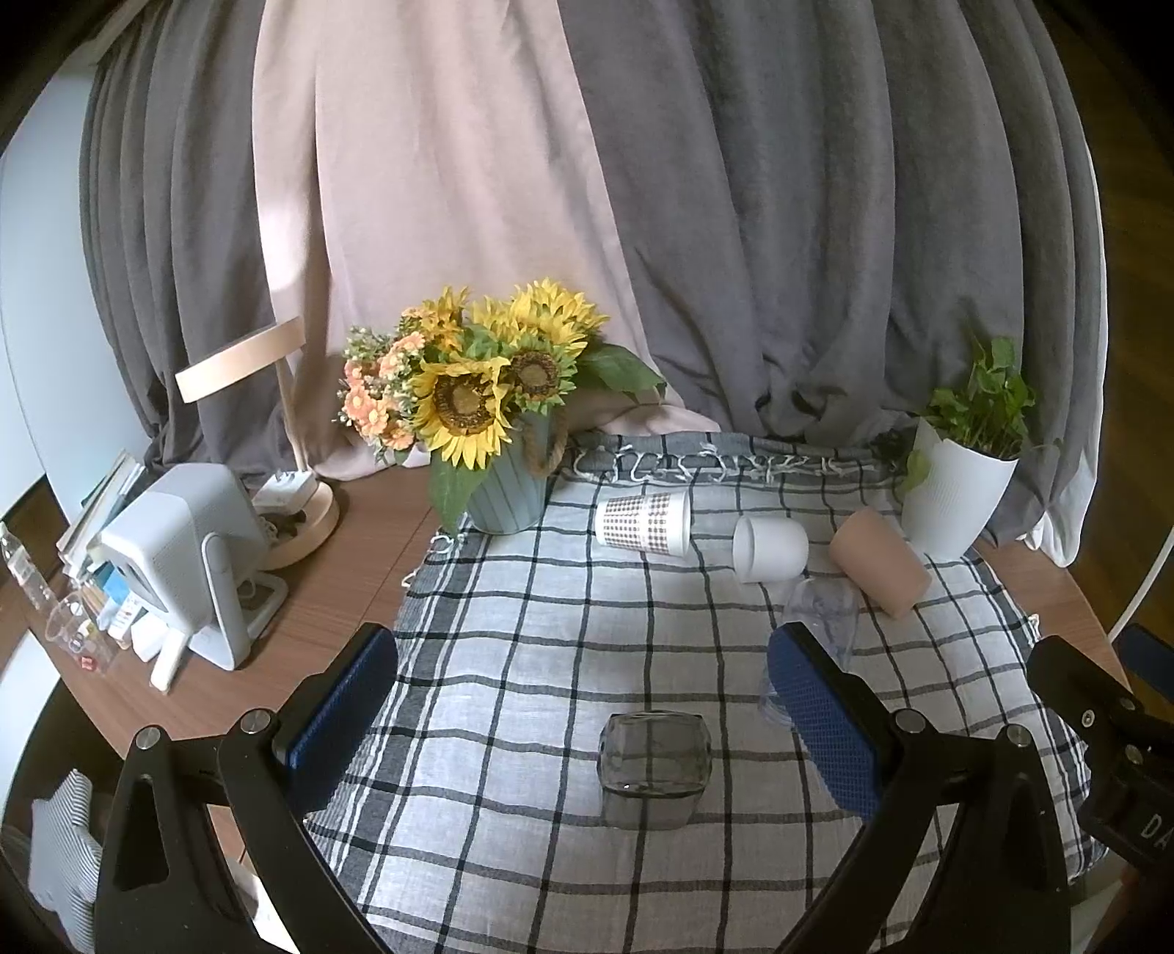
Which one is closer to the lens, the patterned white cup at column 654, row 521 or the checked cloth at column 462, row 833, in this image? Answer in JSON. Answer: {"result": "checked cloth"}
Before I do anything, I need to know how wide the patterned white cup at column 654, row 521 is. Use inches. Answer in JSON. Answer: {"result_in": 2.2}
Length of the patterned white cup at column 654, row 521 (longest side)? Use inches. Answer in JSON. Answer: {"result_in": 3.9}
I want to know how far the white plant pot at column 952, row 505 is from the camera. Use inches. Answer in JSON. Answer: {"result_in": 14.8}
